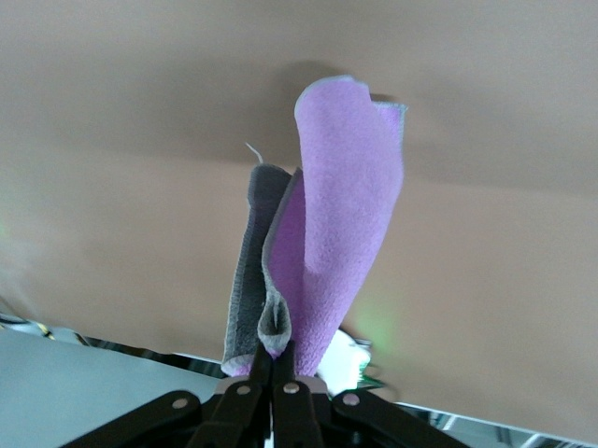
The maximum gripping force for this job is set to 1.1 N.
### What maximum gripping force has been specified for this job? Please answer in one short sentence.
The maximum gripping force is 1.1 N.

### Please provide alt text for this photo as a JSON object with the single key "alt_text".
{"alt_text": "A black gripper holding a folded purple and grey cloth in front of a plain beige surface."}

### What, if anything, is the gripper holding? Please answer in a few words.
A purple and grey cloth.

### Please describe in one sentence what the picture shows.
The picture shows a folded purple and grey cloth held upright in the jaws of a black gripper, with a plain beige surface behind it.

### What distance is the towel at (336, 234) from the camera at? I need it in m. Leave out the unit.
0.176

